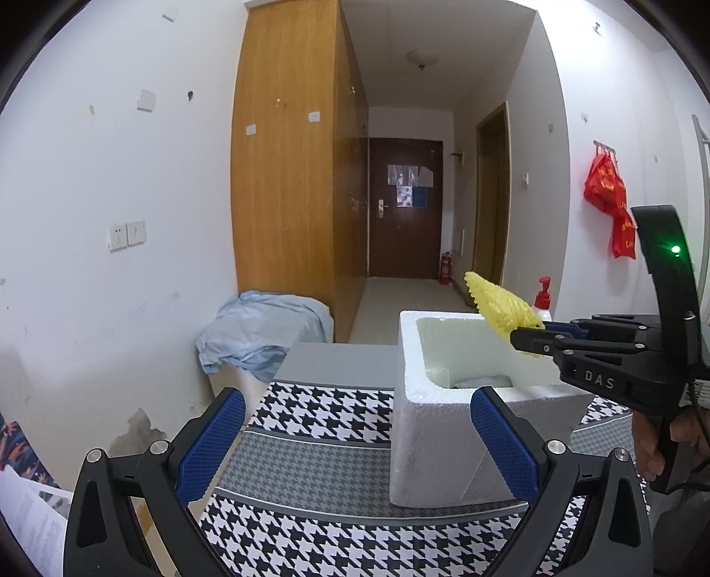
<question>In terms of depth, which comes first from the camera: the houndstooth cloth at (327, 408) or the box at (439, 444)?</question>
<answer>It's the box.</answer>
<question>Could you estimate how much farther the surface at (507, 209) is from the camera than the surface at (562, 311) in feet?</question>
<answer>Approximately 2.0 feet.</answer>
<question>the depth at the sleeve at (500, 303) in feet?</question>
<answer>It's about 0.7 feet away.</answer>
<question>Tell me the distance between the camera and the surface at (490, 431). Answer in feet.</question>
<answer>Around 0.3 feet.</answer>
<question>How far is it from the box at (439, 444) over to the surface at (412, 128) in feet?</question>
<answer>Somewhere around 13.2 feet.</answer>
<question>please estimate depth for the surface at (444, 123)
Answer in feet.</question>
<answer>About 10.1 feet from the camera.</answer>
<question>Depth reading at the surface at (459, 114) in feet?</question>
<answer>That's 9.1 feet.</answer>
